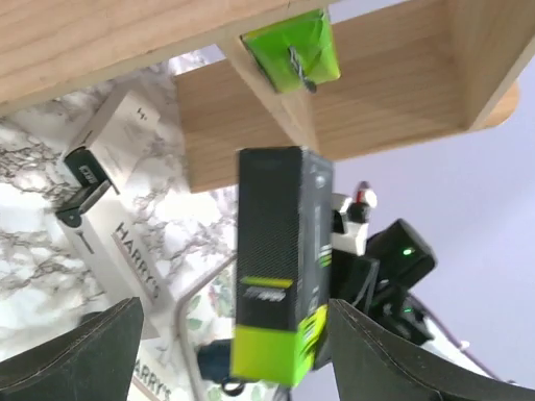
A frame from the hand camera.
Query: How long do you think the slim box seen at (284, 219) is? Answer in millimetres.
Result: 184
